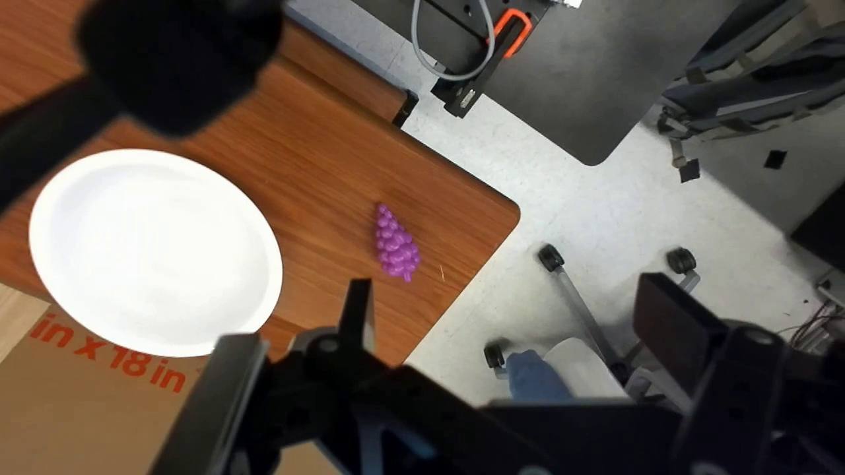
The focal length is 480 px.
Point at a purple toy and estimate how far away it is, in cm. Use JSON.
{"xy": [397, 246], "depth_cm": 47.5}
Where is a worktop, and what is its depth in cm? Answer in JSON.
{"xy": [317, 151], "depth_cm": 45.9}
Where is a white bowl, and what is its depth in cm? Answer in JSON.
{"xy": [154, 253], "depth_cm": 48.6}
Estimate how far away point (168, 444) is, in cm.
8.3
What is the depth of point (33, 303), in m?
0.51
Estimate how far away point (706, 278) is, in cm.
154.2
